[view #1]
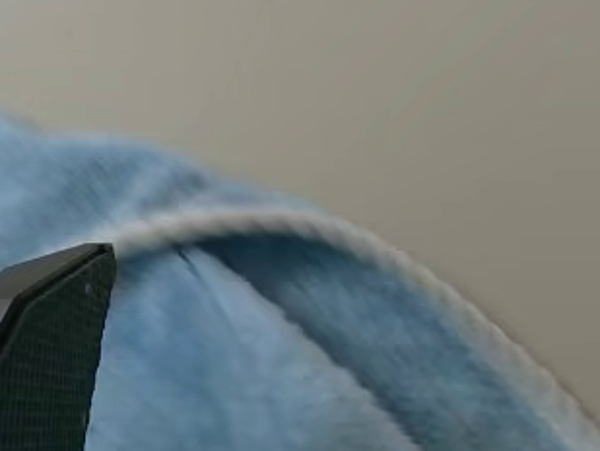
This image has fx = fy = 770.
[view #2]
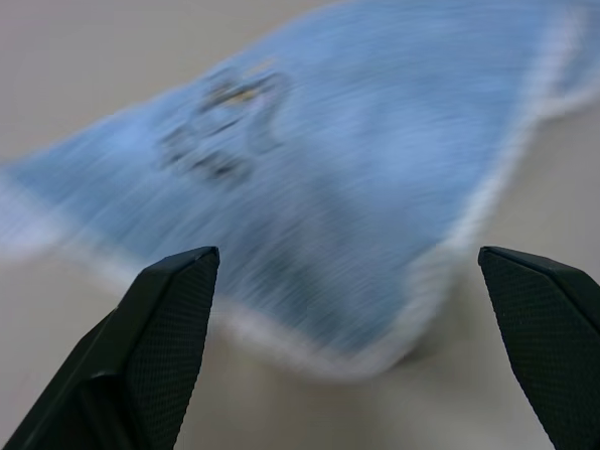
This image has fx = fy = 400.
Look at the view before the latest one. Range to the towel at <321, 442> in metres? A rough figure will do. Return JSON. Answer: {"estimate_m": 0.14}
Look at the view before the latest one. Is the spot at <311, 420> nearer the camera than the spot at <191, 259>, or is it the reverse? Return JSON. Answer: {"estimate": "spot at <311, 420>"}
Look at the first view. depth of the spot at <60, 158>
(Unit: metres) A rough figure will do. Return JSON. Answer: {"estimate_m": 0.19}
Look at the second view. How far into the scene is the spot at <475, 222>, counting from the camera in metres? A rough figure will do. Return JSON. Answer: {"estimate_m": 0.13}
